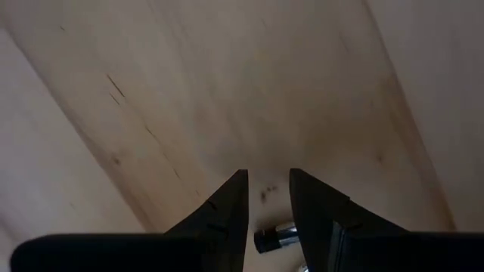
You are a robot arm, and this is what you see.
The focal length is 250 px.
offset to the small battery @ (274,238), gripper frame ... Right by 0.00m, down by 0.03m, back by 0.00m.
